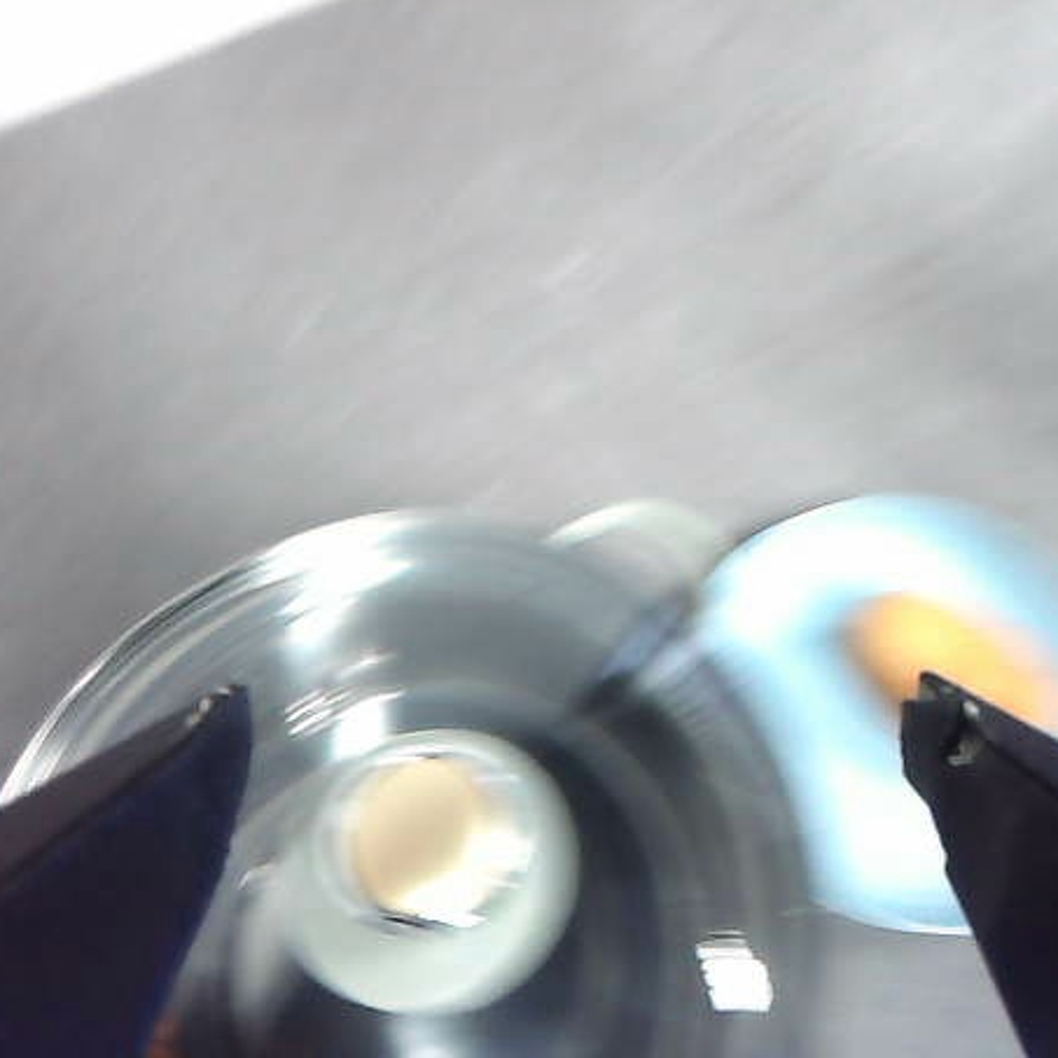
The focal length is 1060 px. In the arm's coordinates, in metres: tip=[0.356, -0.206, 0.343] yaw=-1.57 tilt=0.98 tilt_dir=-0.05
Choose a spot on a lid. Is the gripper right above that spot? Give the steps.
Lid: pixel (405, 664)
Where the gripper would land: below the picture
Gap right in the picture ≈ -0.047 m
Gap up in the picture ≈ 0.119 m
Picture right, in the arm's axes = (cos(yaw), sin(yaw)) = (cos(-1.57), sin(-1.57)) = (0.001, -1.000)
Picture up, in the arm's axes = (-sin(yaw), cos(yaw)) = (1.000, 0.001)
Move = gap right × picture right + gap up × picture up = -0.047 × (0.001, -1.000) + 0.119 × (1.000, 0.001) = (0.119, 0.047) m
Target = tip + move = (0.356, -0.206) + (0.119, 0.047) = (0.475, -0.159) m
Length of the move = √(0.119² + 0.047²) = 0.128 m
Lined up (within 0.02 m)? 0.128 ≥ 0.02, so no
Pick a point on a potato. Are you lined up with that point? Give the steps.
Potato: pixel (956, 650)
Where the gripper would land: below the picture
Gap right in the picture ≈ 0.188 m
Gap up in the picture ≈ 0.163 m
Picture right, in the arm's axes = (cos(yaw), sin(yaw)) = (cos(-1.57), sin(-1.57)) = (0.001, -1.000)
Picture up, in the arm's axes = (-sin(yaw), cos(yaw)) = (1.000, 0.001)
Move = gap right × picture right + gap up × picture up = 0.188 × (0.001, -1.000) + 0.163 × (1.000, 0.001) = (0.163, -0.188) m
Target = tip + move = (0.356, -0.206) + (0.163, -0.188) = (0.519, -0.394) m
Length of the move = √(0.163² + (-0.188)²) = 0.249 m
Lined up (within 0.02 m)? 0.249 ≥ 0.02, so no
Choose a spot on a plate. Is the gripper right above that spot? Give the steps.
Plate: pixel (799, 641)
Where the gripper would land: below the picture
Gap right in the picture ≈ 0.132 m
Gap up in the picture ≈ 0.189 m
Picture right, in the arm's axes = (cos(yaw), sin(yaw)) = (cos(-1.57), sin(-1.57)) = (0.001, -1.000)
Picture up, in the arm's axes = (-sin(yaw), cos(yaw)) = (1.000, 0.001)
Move = gap right × picture right + gap up × picture up = 0.132 × (0.001, -1.000) + 0.189 × (1.000, 0.001) = (0.189, -0.132) m
Target = tip + move = (0.356, -0.206) + (0.189, -0.132) = (0.545, -0.338) m
Length of the move = √(0.189² + (-0.132)²) = 0.231 m
Lined up (within 0.02 m)? 0.231 ≥ 0.02, so no
